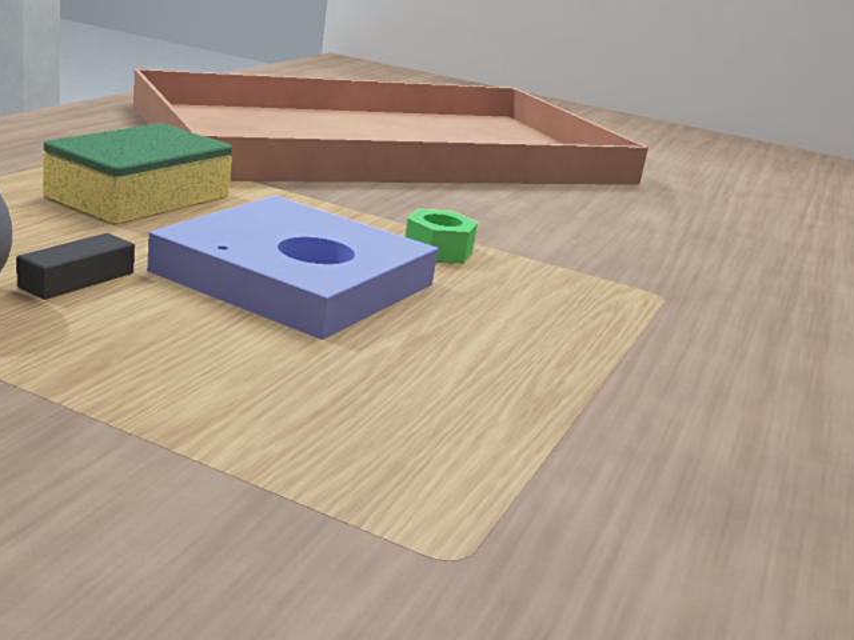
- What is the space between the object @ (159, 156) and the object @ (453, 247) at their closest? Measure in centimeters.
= 12.8
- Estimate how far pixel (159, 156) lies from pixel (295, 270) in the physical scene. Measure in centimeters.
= 15.8
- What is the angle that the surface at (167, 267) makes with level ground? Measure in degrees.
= 90
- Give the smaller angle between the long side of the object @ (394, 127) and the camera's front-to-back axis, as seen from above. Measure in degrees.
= 61
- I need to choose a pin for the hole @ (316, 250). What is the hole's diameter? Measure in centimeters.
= 4.1
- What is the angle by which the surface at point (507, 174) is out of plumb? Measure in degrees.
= 0
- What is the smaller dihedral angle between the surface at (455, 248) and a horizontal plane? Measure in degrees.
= 90
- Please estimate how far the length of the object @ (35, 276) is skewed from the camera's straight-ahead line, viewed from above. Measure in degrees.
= 28
